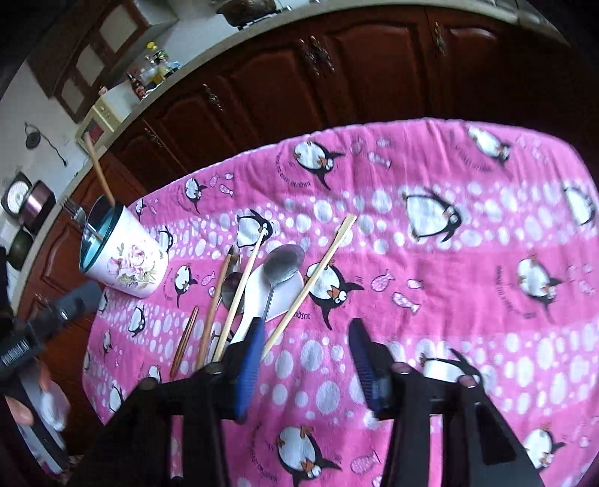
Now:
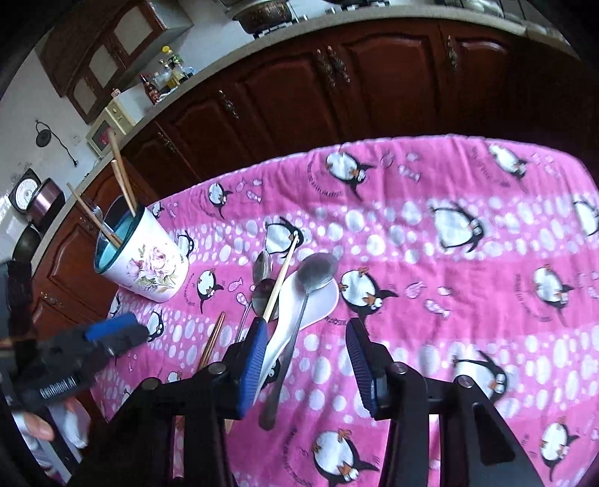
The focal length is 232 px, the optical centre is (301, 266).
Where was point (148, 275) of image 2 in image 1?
[128, 272]
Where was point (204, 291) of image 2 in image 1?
[180, 286]
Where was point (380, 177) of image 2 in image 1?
[350, 165]
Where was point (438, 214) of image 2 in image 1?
[410, 201]
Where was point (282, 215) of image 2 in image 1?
[252, 208]
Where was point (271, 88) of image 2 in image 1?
[255, 80]
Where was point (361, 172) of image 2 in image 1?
[330, 161]
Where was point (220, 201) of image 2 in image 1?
[195, 196]
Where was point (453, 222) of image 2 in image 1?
[427, 210]
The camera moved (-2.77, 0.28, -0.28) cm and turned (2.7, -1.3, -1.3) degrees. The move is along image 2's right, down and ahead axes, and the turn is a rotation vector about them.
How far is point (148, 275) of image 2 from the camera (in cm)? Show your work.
In image 1: (128, 272)
Lens distortion: too large to triangulate
Depth ≈ 25.9 cm
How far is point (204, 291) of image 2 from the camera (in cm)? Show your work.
In image 1: (180, 286)
Lens distortion: too large to triangulate
Depth ≈ 27.7 cm
